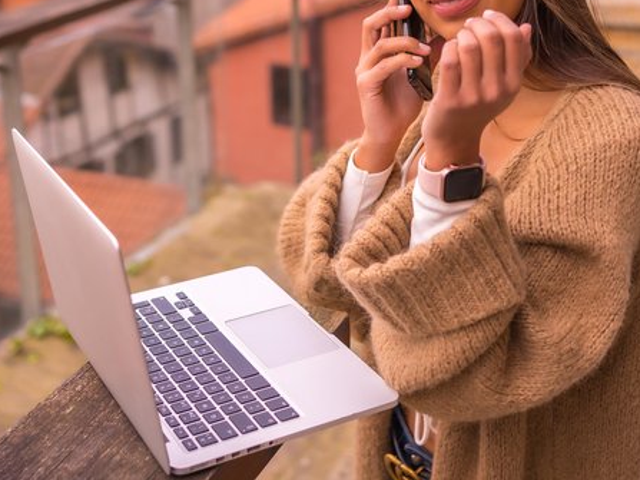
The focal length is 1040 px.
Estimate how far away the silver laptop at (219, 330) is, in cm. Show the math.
Endpoints: (12, 130), (340, 422)
Actual size ~ 35.8 cm
Apparent size = sqrt((340 - 12)**2 + (422 - 130)**2) = 439 px
Distance = focal length * actual size / apparent size = 1040 * 35.8 / 439 = 84.8 cm
